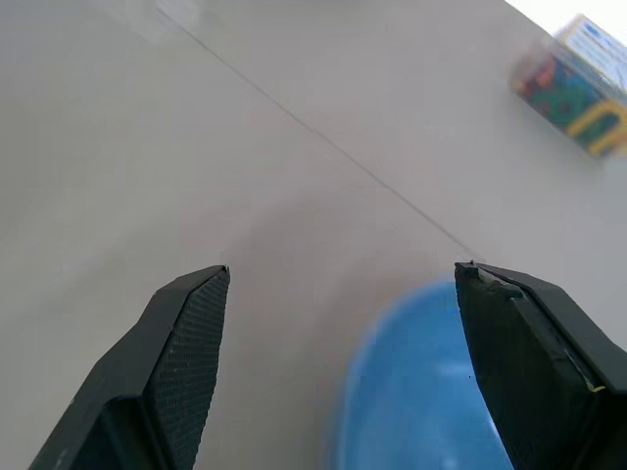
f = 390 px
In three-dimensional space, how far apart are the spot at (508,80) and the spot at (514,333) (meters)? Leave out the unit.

0.422

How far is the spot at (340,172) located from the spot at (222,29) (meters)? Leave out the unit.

0.139

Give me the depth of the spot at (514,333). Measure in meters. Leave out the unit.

0.071

